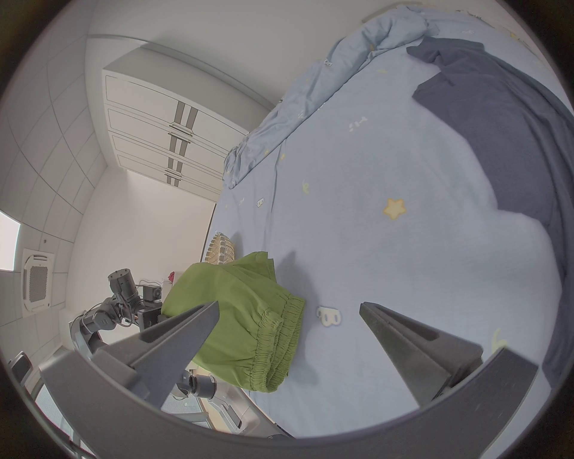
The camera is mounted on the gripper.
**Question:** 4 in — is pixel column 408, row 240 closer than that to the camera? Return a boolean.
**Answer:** False

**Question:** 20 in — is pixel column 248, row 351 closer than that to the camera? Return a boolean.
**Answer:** True

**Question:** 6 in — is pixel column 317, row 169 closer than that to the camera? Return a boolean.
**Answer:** False

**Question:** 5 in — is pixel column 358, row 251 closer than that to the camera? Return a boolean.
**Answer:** False

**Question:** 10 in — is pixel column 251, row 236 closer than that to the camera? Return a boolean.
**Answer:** False

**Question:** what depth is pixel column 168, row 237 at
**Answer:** 257 cm.

